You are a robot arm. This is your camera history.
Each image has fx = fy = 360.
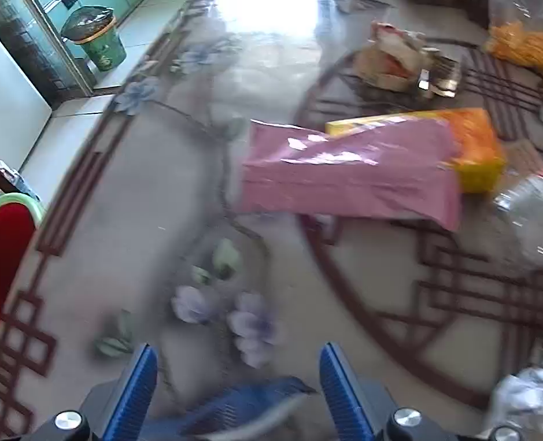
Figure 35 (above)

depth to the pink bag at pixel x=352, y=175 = 23 cm
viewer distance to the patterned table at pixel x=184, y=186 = 31 cm
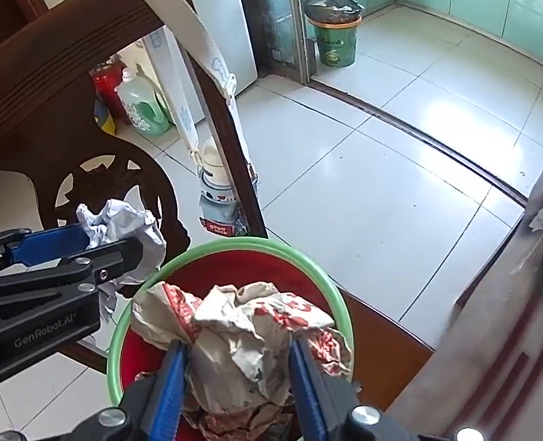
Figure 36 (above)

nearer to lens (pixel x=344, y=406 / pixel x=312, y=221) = pixel x=344, y=406
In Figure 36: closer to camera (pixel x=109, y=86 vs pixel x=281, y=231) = pixel x=281, y=231
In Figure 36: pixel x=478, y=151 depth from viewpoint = 129 cm
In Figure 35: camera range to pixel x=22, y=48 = 136 cm
